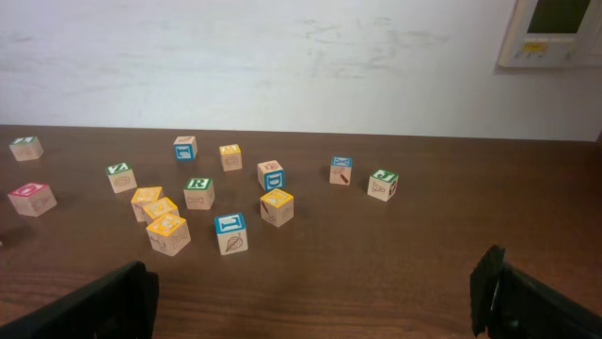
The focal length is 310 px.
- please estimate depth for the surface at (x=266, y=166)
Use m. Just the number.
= 0.438
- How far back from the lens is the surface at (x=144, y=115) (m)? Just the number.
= 0.626
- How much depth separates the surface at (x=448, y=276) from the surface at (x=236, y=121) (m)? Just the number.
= 0.315
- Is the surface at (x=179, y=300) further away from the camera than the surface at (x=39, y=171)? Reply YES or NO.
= NO
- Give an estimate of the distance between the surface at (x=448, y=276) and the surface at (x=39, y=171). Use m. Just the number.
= 0.599
